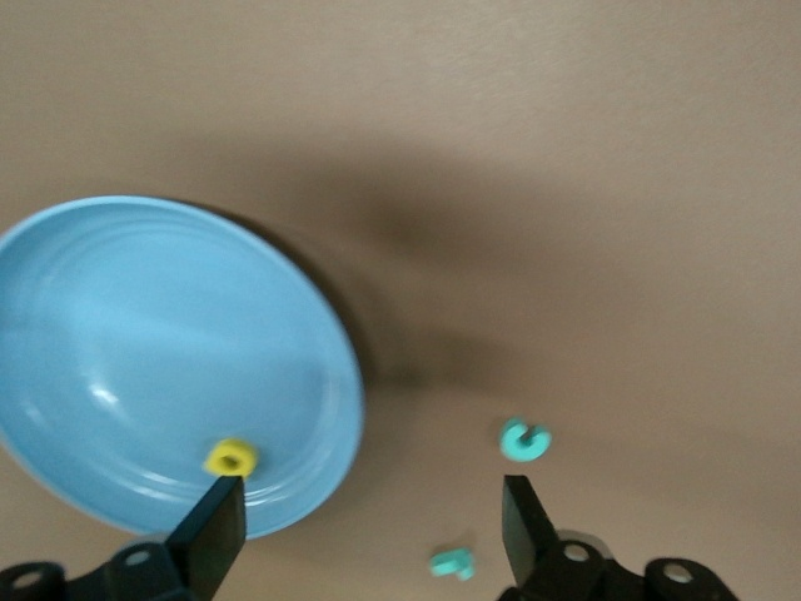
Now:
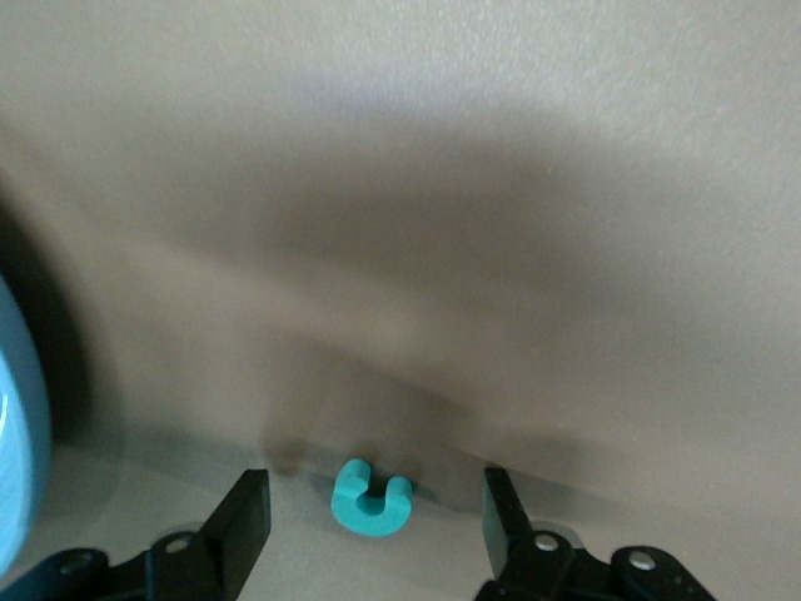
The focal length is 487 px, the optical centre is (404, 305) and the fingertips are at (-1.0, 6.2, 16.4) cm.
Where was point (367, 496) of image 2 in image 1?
[523, 437]
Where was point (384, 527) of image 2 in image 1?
[535, 453]
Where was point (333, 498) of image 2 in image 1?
[501, 441]
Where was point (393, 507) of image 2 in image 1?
[540, 440]
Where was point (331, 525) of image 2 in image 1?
[495, 462]
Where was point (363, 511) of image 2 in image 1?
[520, 446]
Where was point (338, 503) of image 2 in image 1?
[504, 444]
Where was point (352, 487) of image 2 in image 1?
[515, 432]
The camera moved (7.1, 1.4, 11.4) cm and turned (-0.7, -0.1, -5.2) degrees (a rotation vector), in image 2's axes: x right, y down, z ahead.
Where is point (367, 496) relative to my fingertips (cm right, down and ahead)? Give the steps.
Match in image 1: (523, 437)
Lens distortion: small
Without the rotation = (523, 437) rotated by (0.7, 0.1, 5.2) degrees = (511, 441)
Shift in x = 511 - 367 = 144 px
Pixels from centre = 511 - 404 = 107 px
Depth = (focal length · move right - pixels from centre · move ahead) / shift = (487 · 7.1 - 107 · 11.4) / 144 = (3457.7 - 1219.8) / 144 = 2237.9 / 144 = 15.5 cm
Right of the camera = (x - centre x) · depth / focal length = (367 - 404) · 15.5 / 487 = -1.2 cm
Down from the camera = (y - centre y) · depth / focal length = (496 - 305) · 15.5 / 487 = 6.1 cm
Offset = (right, down, depth) - fingertips = (-1.2, 6.1, 15.5) - (-1.0, 6.2, 16.4) = (-0.2, -0.1, -0.9) cm
Between the fingers? yes
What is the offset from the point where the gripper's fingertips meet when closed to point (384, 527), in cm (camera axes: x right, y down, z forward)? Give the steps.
Match in image 1: (535, 453)
Lens distortion: small
Without the rotation = (535, 453) rotated by (0.7, 0.1, 5.2) degrees = (522, 458)
Shift in x = 522 - 384 = 138 px
Pixels from centre = 522 - 404 = 118 px
Depth = (focal length · move right - pixels from centre · move ahead) / shift = (487 · 7.1 - 118 · 11.4) / 138 = (3457.7 - 1345.2) / 138 = 2112.5 / 138 = 15.3 cm
Right of the camera = (x - centre x) · depth / focal length = (384 - 404) · 15.3 / 487 = -0.6 cm
Down from the camera = (y - centre y) · depth / focal length = (527 - 305) · 15.3 / 487 = 7.0 cm
Offset = (right, down, depth) - fingertips = (-0.6, 7.0, 15.3) - (-1.0, 6.2, 16.4) = (0.4, 0.8, -1.1) cm
Between the fingers? yes
